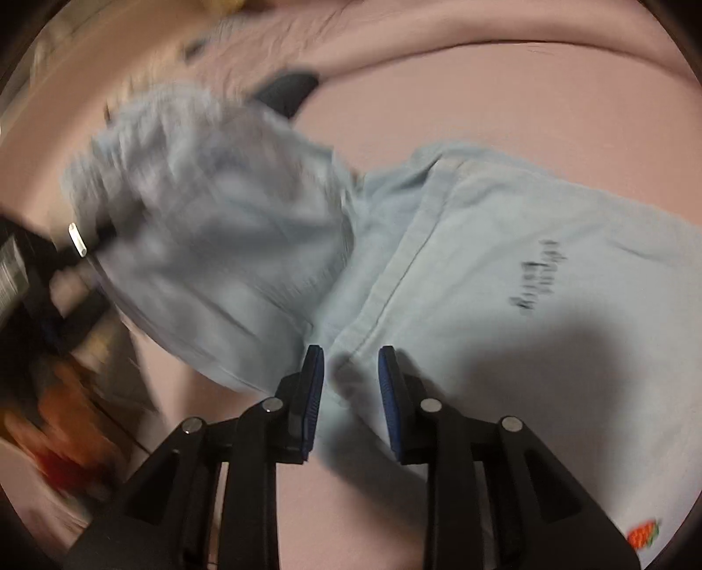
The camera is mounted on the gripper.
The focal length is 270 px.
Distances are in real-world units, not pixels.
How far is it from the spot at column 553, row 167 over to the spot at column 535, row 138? approximately 4.1 cm
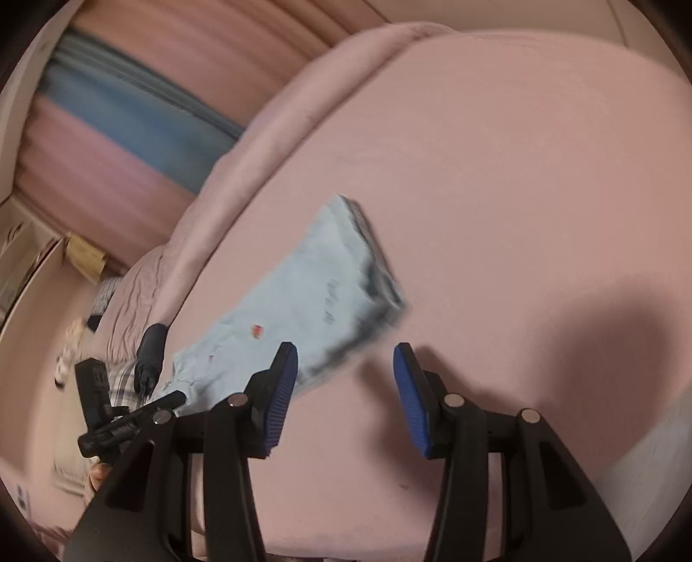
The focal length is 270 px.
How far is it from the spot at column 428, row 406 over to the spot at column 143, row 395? approximately 112.9 cm
